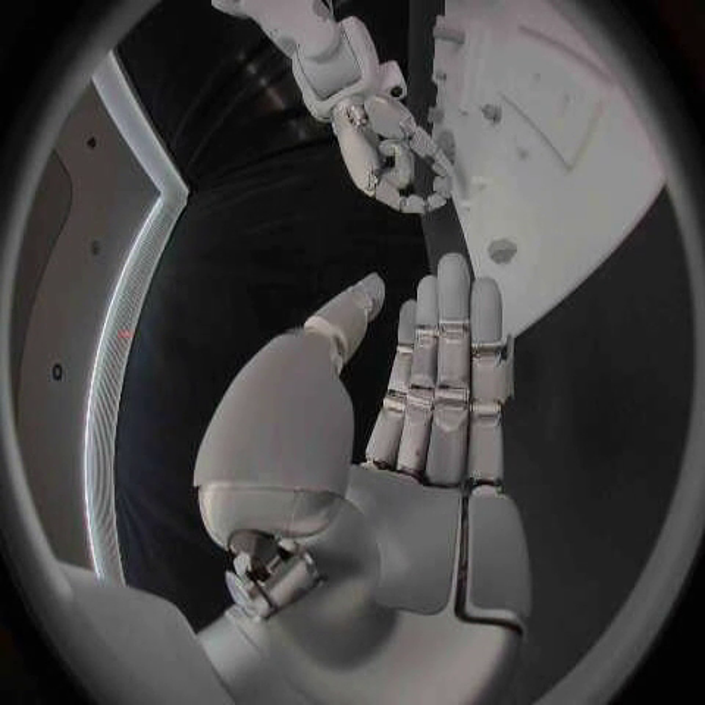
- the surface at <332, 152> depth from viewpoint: 138.5 cm
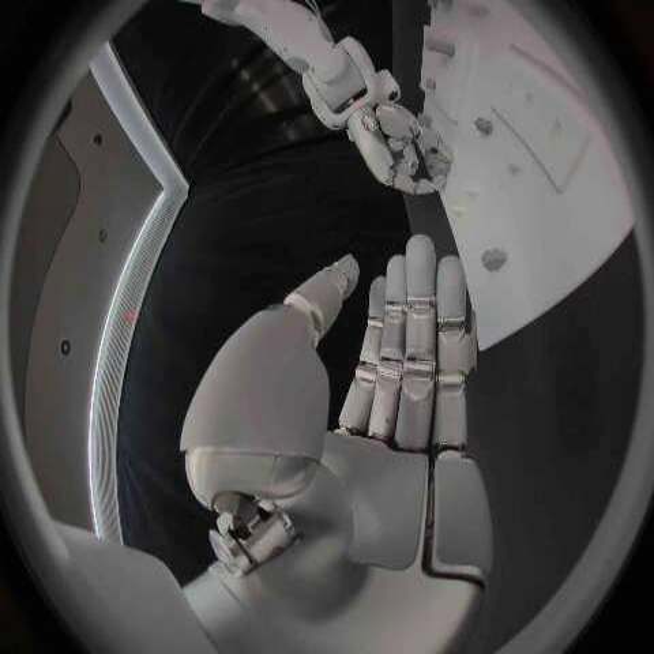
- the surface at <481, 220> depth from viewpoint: 16.0 cm
